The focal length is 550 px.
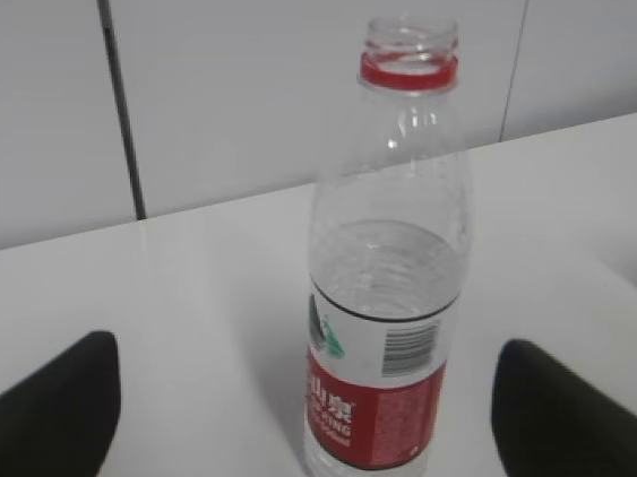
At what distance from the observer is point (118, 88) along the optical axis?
1.395ft

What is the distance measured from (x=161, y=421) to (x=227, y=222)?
206mm

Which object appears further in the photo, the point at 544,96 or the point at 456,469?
the point at 544,96

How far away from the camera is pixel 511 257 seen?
435 millimetres

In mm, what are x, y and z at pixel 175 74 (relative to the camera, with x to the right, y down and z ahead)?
(-114, -131, 437)

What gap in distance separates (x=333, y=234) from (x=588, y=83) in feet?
1.88

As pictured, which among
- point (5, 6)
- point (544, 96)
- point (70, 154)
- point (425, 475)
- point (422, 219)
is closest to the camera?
point (422, 219)

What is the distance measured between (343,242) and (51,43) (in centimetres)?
31.1

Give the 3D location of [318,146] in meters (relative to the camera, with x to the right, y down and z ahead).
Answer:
(0.000, -0.089, 0.535)

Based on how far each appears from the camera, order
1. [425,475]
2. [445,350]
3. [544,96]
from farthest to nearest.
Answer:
[544,96] > [425,475] > [445,350]

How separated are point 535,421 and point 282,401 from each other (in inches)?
8.96

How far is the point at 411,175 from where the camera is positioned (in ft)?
0.60

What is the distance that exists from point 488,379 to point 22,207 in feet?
1.22

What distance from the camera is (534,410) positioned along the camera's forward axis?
4.10 inches

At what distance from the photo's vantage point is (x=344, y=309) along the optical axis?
0.20 meters

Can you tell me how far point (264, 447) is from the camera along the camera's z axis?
0.29 m

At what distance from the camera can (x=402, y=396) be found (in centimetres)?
22.0

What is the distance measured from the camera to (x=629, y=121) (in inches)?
26.30

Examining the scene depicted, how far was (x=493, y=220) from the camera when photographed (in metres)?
0.48

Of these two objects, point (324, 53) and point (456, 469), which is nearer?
point (456, 469)

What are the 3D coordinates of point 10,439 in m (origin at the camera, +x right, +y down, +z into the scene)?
(-0.043, 0.028, 0.078)

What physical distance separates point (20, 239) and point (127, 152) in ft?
0.37

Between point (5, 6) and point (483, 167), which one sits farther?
point (483, 167)
